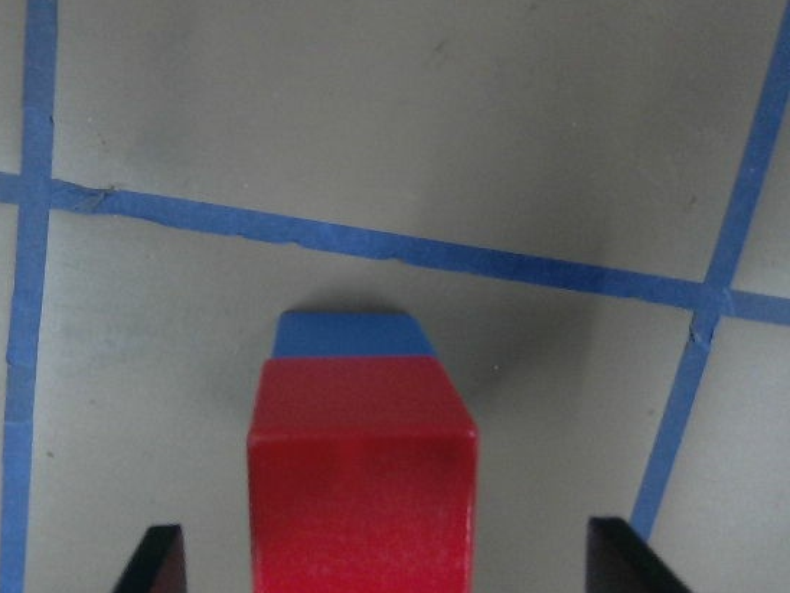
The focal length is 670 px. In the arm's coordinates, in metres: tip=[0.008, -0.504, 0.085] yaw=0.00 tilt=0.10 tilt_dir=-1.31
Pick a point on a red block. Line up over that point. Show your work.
Red block: at (361, 491)
Spot straight below the gripper: (382, 541)
Gap right in the image ~ -0.006 m
Gap up in the image ~ 0.019 m
Image right, in the arm's axes = (cos(yaw), sin(yaw)) = (cos(0.00), sin(0.00)) = (1.000, 0.000)
Image up, in the arm's axes = (-sin(yaw), cos(yaw)) = (0.000, 1.000)
Move = gap right * image right + gap up * image up = -0.006 * (1.000, 0.000) + 0.019 * (0.000, 1.000) = (-0.006, 0.019) m
Target = tip + move = (0.008, -0.504) + (-0.006, 0.019) = (0.002, -0.485) m
Length of the move = sqrt((-0.006)**2 + 0.019**2) = 0.01992 m
Already lined up (within 0.02 m)? 0.01992 < 0.02, so yes
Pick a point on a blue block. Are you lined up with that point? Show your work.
Blue block: at (349, 332)
Spot straight below the gripper: (382, 541)
Gap right in the image ~ -0.004 m
Gap up in the image ~ 0.036 m
Image right, in the arm's axes = (cos(yaw), sin(yaw)) = (cos(0.00), sin(0.00)) = (1.000, 0.000)
Image up, in the arm's axes = (-sin(yaw), cos(yaw)) = (0.000, 1.000)
Move = gap right * image right + gap up * image up = -0.004 * (1.000, 0.000) + 0.036 * (0.000, 1.000) = (-0.004, 0.036) m
Target = tip + move = (0.008, -0.504) + (-0.004, 0.036) = (0.004, -0.468) m
Length of the move = sqrt((-0.004)**2 + 0.036**2) = 0.036 m
Lined up (within 0.02 m)? 0.036 >= 0.02, so no
